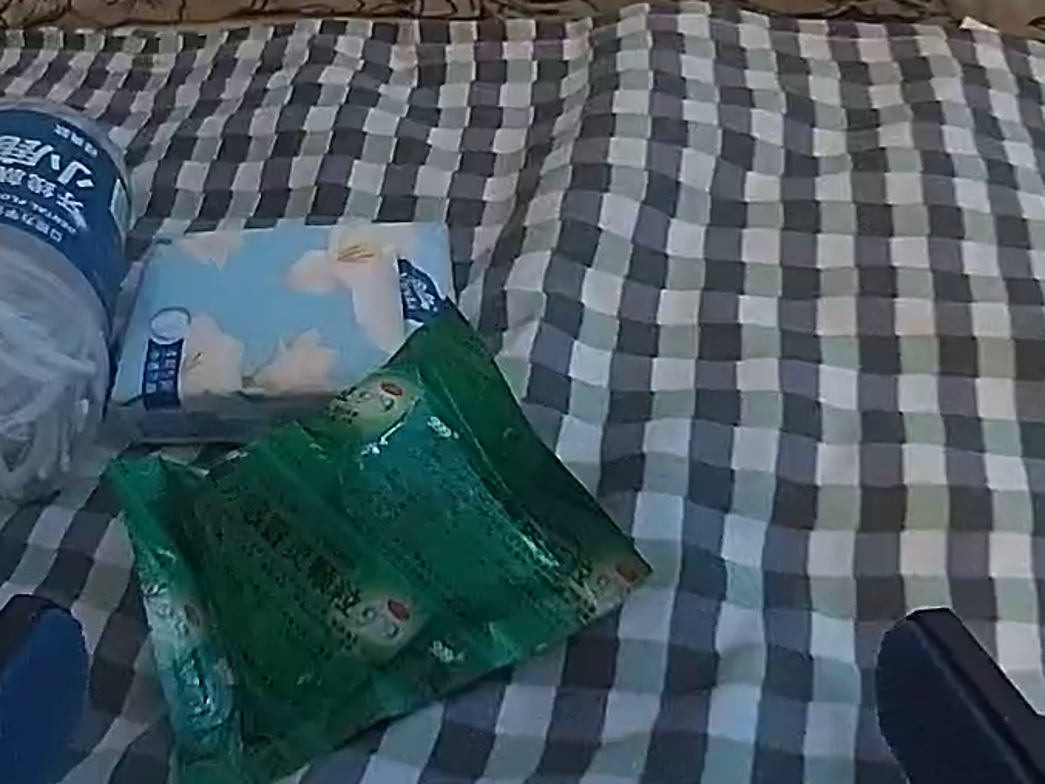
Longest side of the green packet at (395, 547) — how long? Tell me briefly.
3.2 in.

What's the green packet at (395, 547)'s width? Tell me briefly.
About 2.2 in, judging by the image.

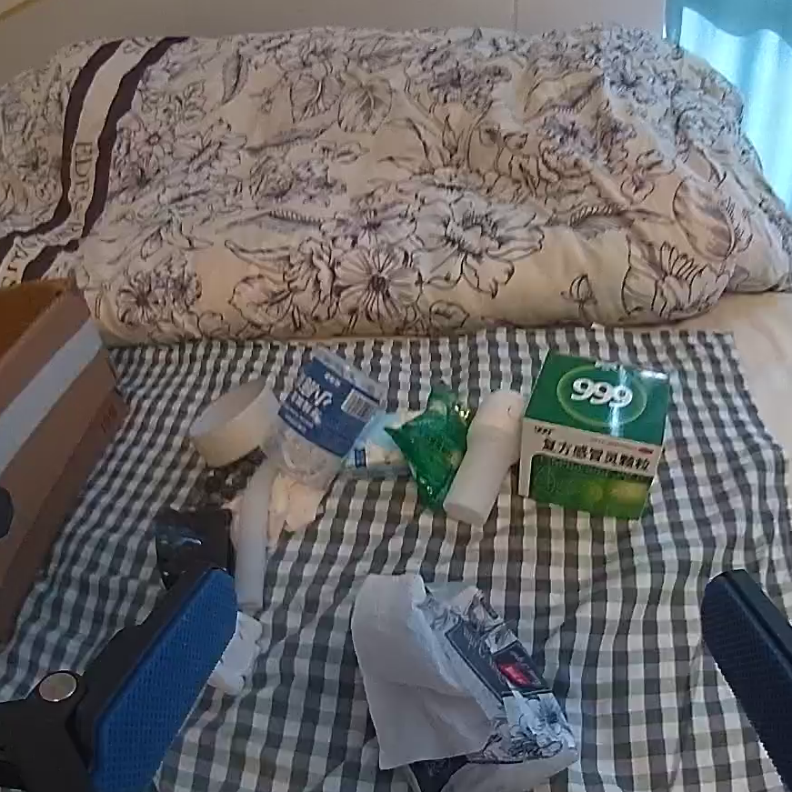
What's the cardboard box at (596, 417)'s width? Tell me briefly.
About 3.5 in, judging by the image.

